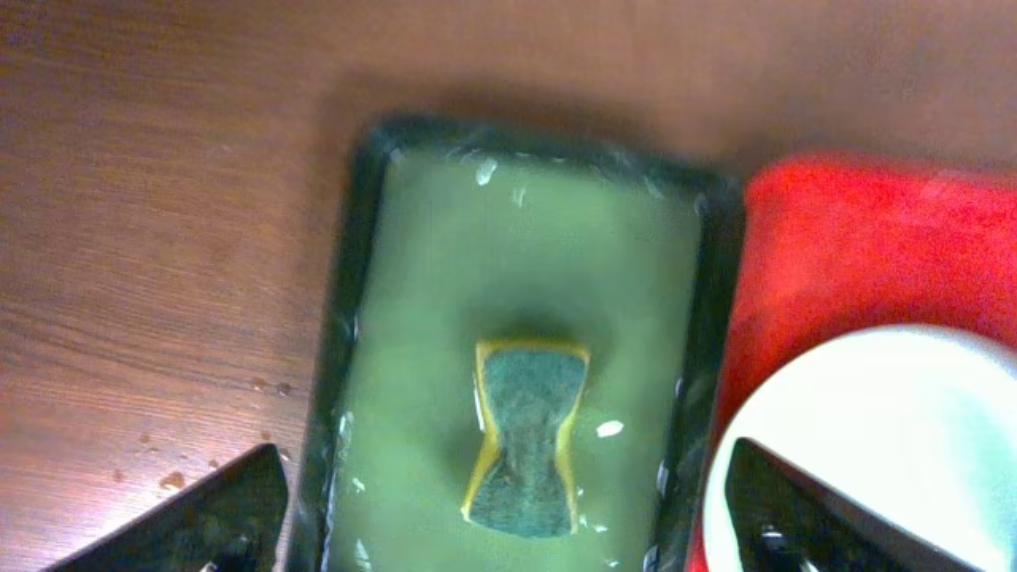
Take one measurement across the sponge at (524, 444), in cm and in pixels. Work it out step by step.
Real size ≈ 9.3 cm
Opposite edges: (517, 534), (532, 342)
Size in pixels = sqrt((532 - 517)^2 + (534 - 342)^2) = 193 px
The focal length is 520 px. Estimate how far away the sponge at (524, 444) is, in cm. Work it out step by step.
Distance from the camera = focal length * real size / size in pixels = 520 * 9.3 / 193 = 25.1 cm
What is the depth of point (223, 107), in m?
0.285
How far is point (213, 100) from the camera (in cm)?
28.5
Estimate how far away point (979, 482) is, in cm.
26.7
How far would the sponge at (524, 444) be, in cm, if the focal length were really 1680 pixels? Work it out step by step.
Distance from the camera = focal length * real size / size in pixels = 1680 * 9.3 / 193 = 81.0 cm
